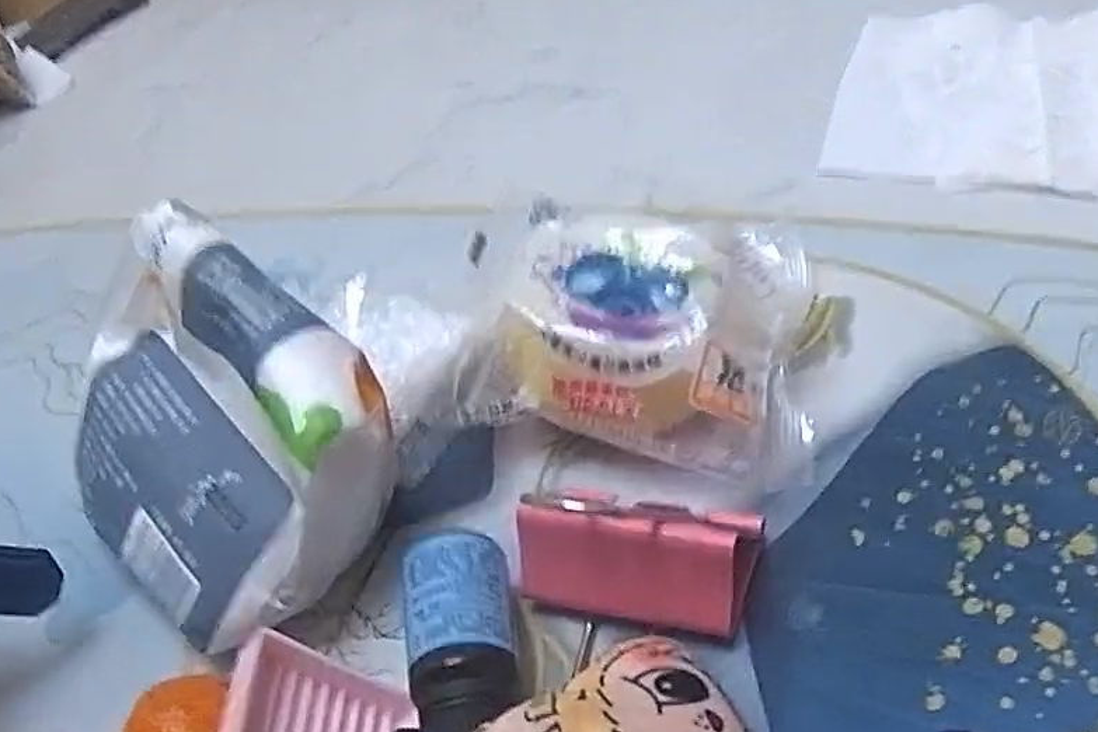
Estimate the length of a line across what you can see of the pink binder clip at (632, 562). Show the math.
Actual span: about 5.3 cm
Edges: (519, 546), (750, 579)
Span in pixels = sqrt((750 - 519)^2 + (579 - 546)^2) = 233 px
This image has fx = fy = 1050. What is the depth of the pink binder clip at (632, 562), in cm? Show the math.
Depth = focal length * actual span / span in pixels = 1050 * 5.3 / 233 = 23.9 cm
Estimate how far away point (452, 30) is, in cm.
48.5
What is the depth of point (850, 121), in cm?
37.9
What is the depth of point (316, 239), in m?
0.36
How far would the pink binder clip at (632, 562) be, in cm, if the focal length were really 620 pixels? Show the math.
Depth = focal length * actual span / span in pixels = 620 * 5.3 / 233 = 14.1 cm
